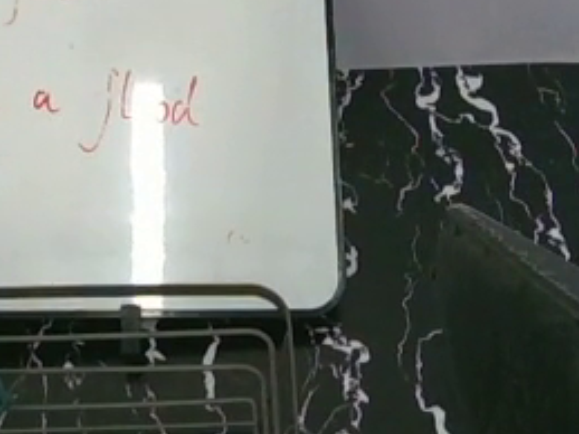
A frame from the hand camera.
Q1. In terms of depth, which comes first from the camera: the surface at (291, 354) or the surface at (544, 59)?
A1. the surface at (291, 354)

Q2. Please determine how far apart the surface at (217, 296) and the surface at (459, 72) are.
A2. roughly 326 mm

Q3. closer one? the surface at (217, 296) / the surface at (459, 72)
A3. the surface at (217, 296)

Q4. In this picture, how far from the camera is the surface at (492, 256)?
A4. roughly 123 mm

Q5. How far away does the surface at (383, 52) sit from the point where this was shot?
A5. roughly 764 mm

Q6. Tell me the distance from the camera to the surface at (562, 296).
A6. roughly 104 mm

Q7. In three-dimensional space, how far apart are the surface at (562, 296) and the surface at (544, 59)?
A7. roughly 724 mm

